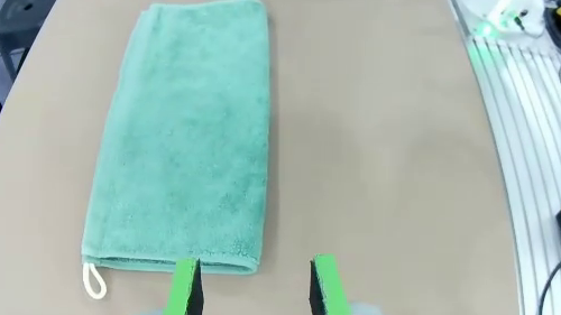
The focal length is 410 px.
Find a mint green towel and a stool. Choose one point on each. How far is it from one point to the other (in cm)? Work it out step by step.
Mint green towel: pixel (181, 183), depth: about 39.3 cm
Stool: pixel (26, 7), depth: about 123.6 cm
Offset across the image: about 97.1 cm
Depth offset = 123.6 - 39.3 = 84.3 cm
Straight-line distance = sqrt(offset across the image^2 + depth offset^2) = sqrt(97.1^2 + 84.3^2) = 128.6 cm
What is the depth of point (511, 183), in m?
0.553
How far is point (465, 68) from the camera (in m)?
0.473
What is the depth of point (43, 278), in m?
0.347
